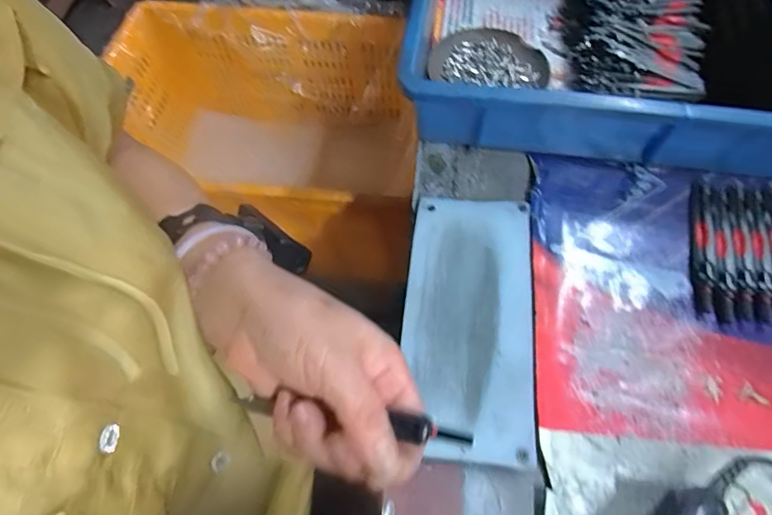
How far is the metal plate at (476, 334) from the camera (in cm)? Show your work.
Endpoints: (463, 199), (468, 463)
Physical span ≈ 19.4 cm
Apparent span = √((468 − 463)² + (463 − 199)²) = 264 px
Focal length ≈ 460 px
Depth = focal length × physical span / apparent span = 460 × 19.4 / 264 = 33.8 cm
